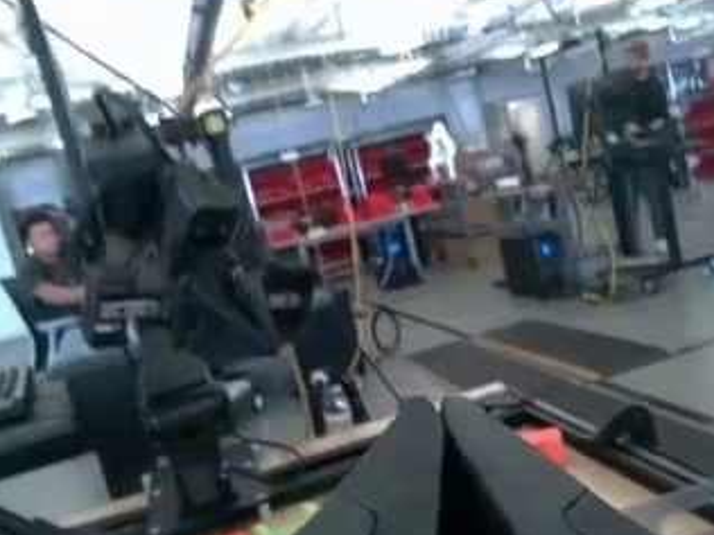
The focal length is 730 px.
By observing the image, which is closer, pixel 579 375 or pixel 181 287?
pixel 181 287

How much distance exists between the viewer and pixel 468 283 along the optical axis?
20.534ft

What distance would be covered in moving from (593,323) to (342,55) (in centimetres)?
285.0

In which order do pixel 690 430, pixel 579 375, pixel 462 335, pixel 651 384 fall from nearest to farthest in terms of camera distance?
pixel 690 430
pixel 651 384
pixel 579 375
pixel 462 335

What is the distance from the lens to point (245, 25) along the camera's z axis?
18.733 ft

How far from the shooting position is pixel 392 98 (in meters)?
5.947

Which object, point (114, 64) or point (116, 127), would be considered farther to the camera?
point (114, 64)

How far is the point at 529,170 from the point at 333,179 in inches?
62.84

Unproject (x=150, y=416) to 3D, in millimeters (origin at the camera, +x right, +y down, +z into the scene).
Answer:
(-202, 146, 711)

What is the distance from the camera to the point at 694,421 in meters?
2.909

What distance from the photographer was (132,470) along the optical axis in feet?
3.772

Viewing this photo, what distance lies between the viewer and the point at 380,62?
5.877 metres

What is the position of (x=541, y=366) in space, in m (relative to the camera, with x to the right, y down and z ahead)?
(1.021, 0.554, 4.017)

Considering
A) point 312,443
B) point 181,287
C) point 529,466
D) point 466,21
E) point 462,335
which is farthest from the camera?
point 466,21

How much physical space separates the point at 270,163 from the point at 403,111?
1.152m

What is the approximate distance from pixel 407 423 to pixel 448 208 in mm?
6011

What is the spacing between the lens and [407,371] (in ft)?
14.892

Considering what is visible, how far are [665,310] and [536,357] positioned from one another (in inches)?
39.25

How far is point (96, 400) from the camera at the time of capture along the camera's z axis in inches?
44.42

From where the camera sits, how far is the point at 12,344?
535.7 centimetres

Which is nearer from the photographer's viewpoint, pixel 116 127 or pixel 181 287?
pixel 181 287

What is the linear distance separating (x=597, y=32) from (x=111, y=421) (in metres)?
5.630

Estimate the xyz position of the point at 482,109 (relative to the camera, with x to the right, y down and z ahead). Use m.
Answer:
(1.017, -1.273, 5.992)
